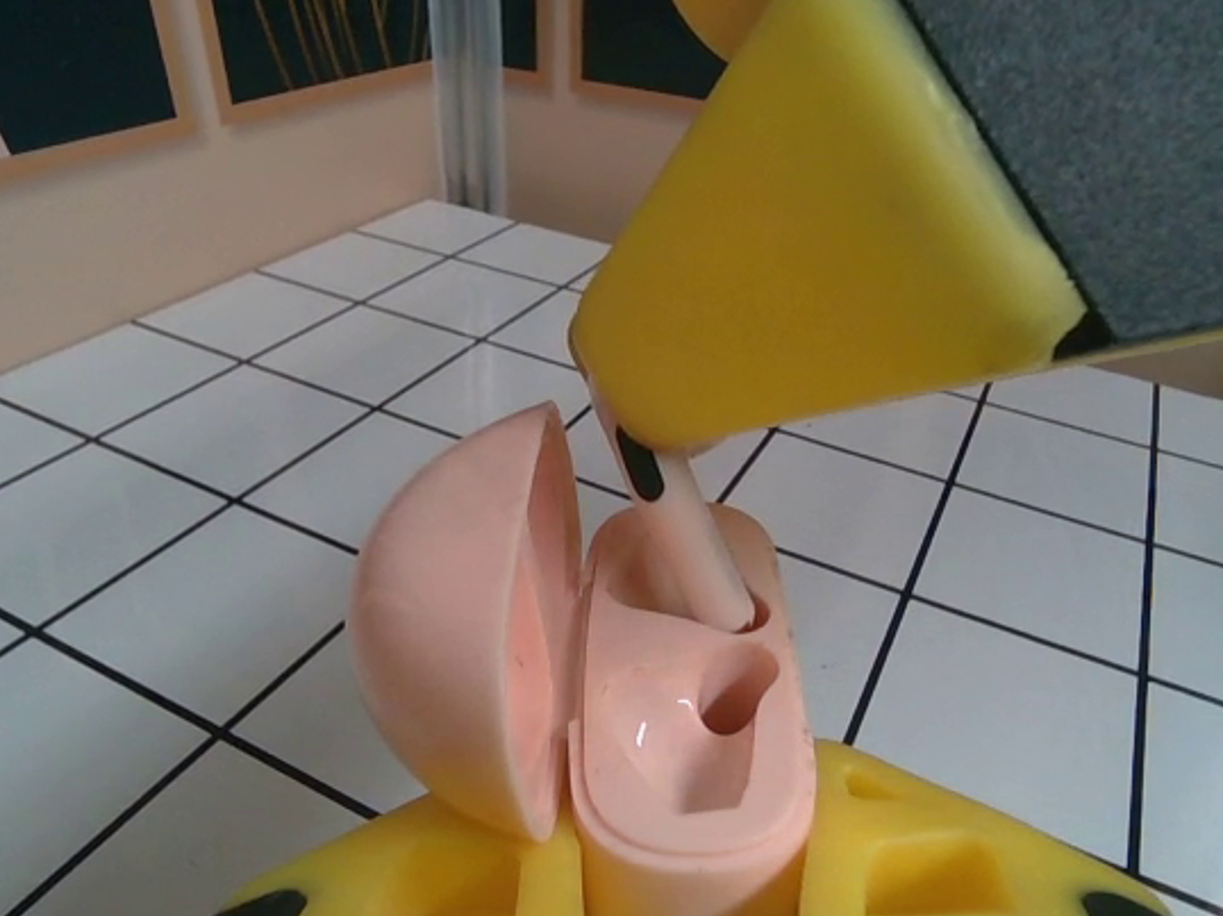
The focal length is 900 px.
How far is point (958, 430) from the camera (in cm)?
52.3
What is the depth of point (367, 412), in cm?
49.8
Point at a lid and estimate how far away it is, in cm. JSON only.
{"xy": [469, 571], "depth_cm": 6.8}
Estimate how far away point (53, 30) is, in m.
0.478
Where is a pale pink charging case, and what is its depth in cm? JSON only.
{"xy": [514, 667], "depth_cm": 6.6}
